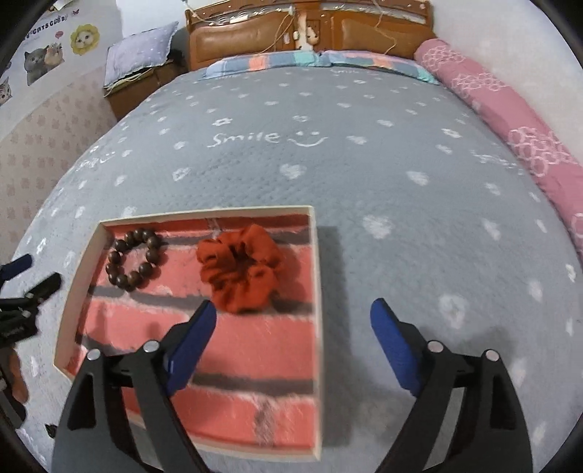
Measured across, the orange scrunchie seen at 241,261 comes to three inches.
The range from the camera to the orange scrunchie seen at 241,261 is nine inches.
